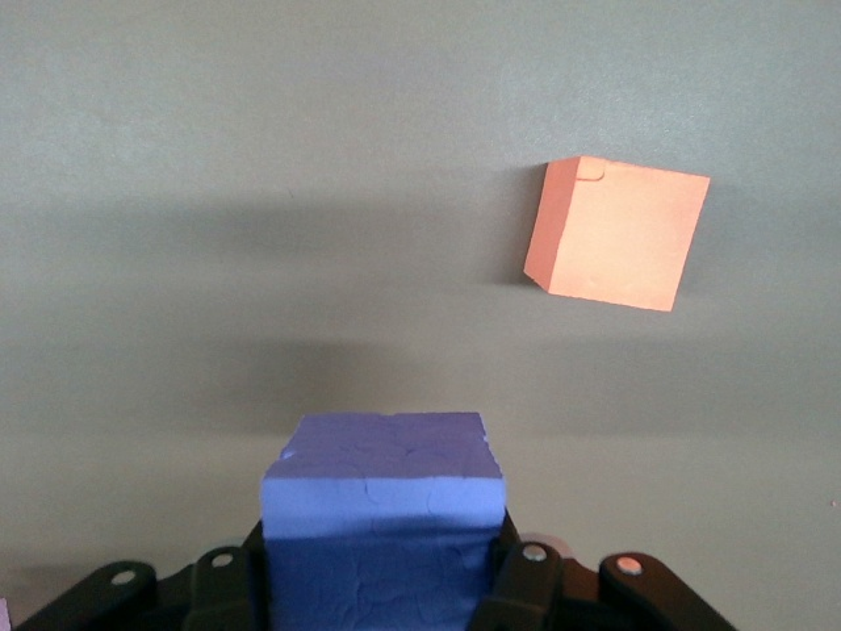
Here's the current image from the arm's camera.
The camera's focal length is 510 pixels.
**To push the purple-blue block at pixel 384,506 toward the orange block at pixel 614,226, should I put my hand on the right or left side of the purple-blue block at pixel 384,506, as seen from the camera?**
Left.

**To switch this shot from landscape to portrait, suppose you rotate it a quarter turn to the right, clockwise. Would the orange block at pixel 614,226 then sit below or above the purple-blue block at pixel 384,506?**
Below.

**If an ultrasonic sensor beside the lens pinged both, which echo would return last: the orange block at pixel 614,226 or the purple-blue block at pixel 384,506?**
The orange block.

